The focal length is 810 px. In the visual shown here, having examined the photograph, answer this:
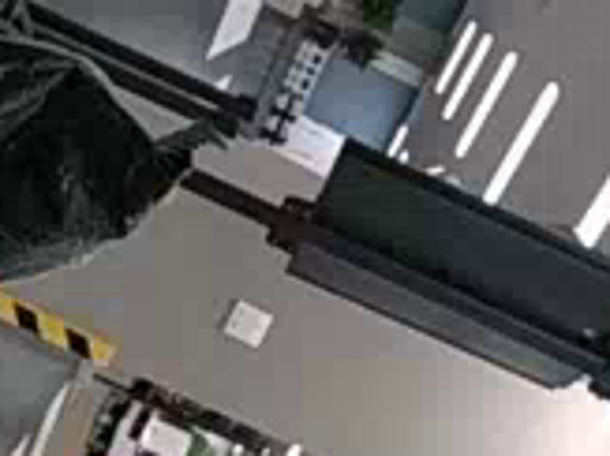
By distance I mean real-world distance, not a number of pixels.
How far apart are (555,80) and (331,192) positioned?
4963mm

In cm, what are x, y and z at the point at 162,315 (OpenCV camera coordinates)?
(-44.8, 28.0, 256.2)

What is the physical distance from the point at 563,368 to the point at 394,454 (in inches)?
40.09

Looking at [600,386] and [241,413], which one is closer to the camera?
[600,386]

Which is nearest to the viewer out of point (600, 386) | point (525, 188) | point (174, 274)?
point (600, 386)

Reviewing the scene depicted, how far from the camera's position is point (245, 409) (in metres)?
2.62

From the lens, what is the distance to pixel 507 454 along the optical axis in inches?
101.17

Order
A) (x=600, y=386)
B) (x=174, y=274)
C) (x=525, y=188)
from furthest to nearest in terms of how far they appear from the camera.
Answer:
(x=525, y=188) → (x=174, y=274) → (x=600, y=386)

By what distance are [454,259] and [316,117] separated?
33.630ft

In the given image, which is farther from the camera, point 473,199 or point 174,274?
point 174,274

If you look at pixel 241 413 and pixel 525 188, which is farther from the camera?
pixel 525 188

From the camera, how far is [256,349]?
2.56m

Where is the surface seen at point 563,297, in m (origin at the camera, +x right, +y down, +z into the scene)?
(0.553, 0.149, 1.718)

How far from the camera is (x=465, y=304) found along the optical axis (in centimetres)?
166.5

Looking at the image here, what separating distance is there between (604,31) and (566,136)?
87.2 cm

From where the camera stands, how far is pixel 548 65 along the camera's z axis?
6588mm

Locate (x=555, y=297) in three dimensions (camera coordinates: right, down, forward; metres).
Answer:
(0.536, 0.149, 1.717)

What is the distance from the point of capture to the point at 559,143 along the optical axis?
5431 mm

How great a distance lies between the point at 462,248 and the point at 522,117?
17.057 ft

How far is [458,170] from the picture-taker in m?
7.97

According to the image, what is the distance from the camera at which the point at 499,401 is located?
252.4 centimetres

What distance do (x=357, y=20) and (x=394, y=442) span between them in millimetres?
9439

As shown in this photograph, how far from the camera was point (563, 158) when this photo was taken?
17.006 ft
